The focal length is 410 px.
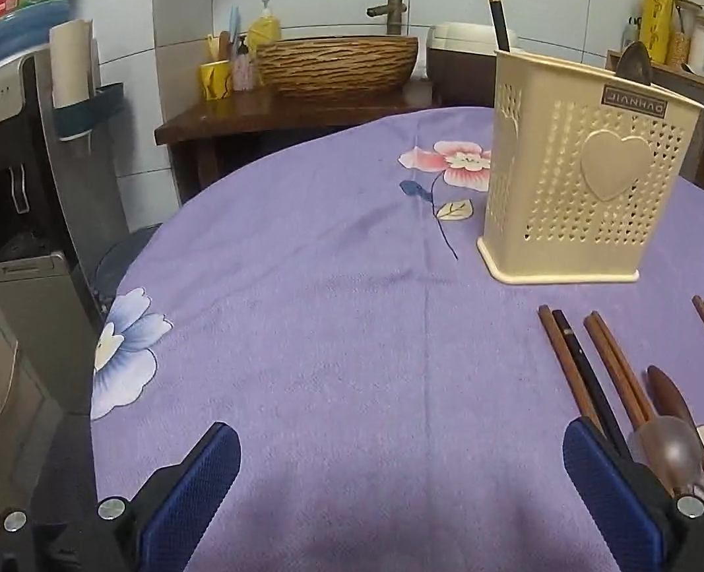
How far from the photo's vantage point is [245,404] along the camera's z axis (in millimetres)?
196

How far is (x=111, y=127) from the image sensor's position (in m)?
0.80

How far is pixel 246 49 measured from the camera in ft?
3.20

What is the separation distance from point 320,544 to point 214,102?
1.04 metres

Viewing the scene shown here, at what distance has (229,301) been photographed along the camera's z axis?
26.1 centimetres

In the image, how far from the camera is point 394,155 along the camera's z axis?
47.3cm

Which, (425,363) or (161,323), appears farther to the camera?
(161,323)

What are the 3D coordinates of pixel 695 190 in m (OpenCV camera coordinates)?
(0.508, -0.155, 0.433)

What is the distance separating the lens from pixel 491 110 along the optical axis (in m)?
0.59

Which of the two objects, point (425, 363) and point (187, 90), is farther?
point (187, 90)

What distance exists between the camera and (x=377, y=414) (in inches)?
7.45

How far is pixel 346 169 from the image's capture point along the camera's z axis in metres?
0.43

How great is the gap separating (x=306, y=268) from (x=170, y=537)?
9.06 inches

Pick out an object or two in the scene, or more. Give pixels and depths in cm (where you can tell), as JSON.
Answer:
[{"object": "purple floral tablecloth", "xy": [348, 327], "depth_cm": 23.8}, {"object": "cream perforated utensil holder", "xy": [589, 175], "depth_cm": 21.5}, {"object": "water dispenser", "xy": [5, 143]}, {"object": "basin counter", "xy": [296, 109], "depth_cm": 76.6}, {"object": "black chopstick", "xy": [497, 8], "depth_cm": 21.0}, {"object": "dark spoon", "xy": [636, 60], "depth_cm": 20.9}]

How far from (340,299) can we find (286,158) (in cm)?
28.4

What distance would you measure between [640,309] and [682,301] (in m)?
0.05

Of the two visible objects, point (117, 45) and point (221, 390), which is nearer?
point (221, 390)

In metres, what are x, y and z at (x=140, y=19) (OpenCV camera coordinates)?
(-0.486, -0.586, 0.659)
